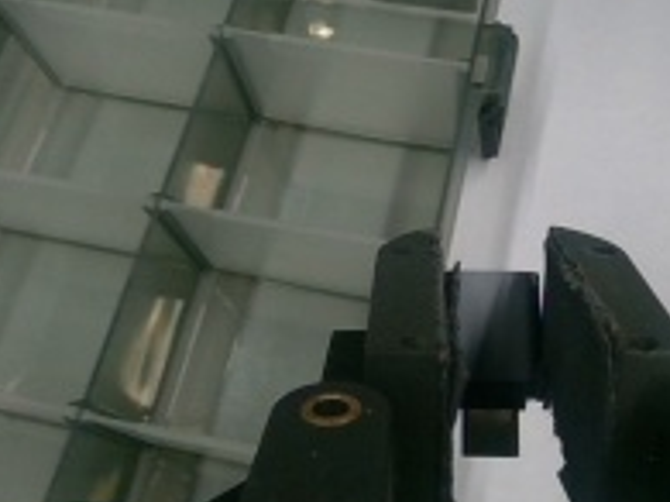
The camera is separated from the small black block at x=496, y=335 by 3.5 inches.
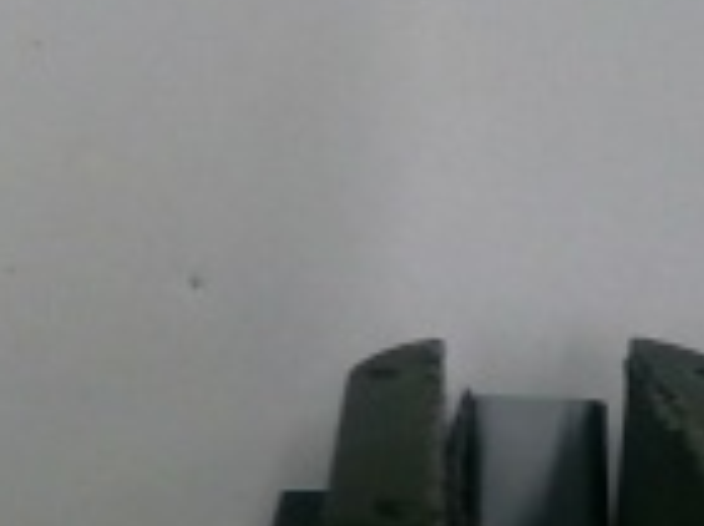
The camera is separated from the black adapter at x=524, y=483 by 3.6 inches.
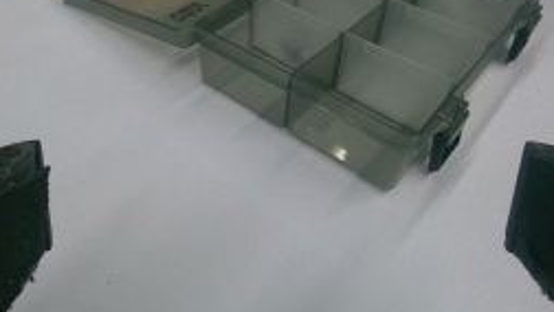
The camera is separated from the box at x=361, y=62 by 10.2 inches.
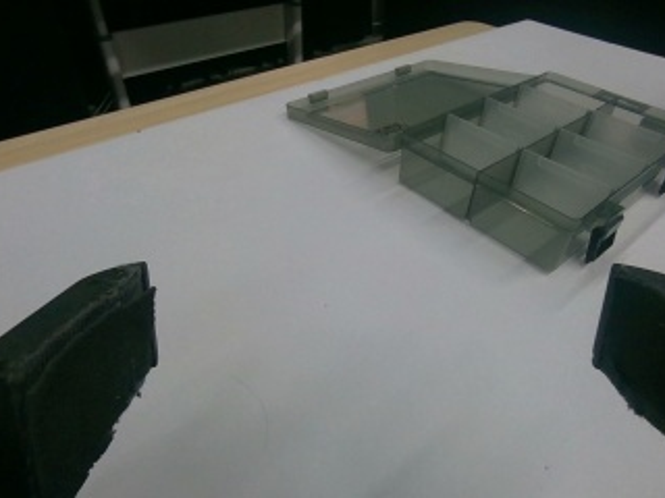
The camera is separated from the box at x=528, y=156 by 11.6 inches.
